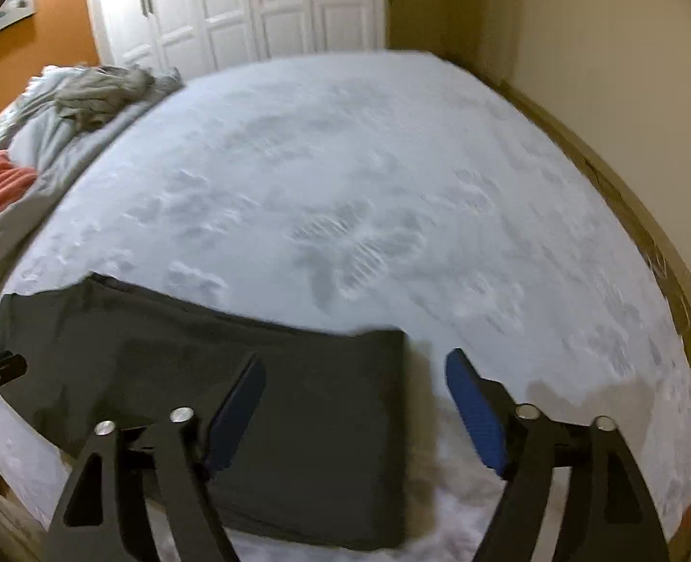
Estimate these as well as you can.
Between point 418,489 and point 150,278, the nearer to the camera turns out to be point 418,489.
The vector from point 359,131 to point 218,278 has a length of 36.0 centimetres.
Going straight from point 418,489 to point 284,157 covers 46.4 centimetres.
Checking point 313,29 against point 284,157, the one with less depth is point 284,157.
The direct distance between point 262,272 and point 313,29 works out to 203.9 centimetres.
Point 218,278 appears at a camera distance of 29.1 centimetres.
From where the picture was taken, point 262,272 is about 29.1 centimetres away.
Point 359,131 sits 48.0 centimetres from the camera.
